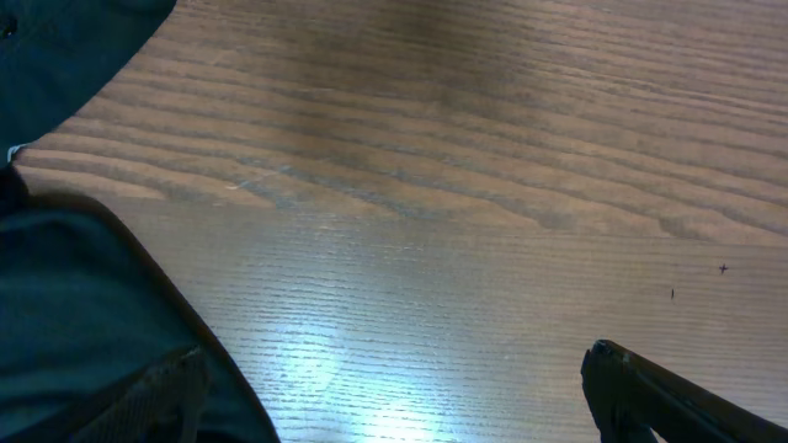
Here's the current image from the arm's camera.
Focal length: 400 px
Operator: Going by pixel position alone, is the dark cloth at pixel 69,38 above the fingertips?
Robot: yes
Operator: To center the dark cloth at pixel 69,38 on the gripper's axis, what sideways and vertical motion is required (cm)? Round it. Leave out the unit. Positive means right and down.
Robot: (-17, -7)
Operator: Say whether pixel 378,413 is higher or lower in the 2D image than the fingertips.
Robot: lower
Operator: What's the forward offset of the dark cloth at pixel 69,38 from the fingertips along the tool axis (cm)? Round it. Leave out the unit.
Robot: 16
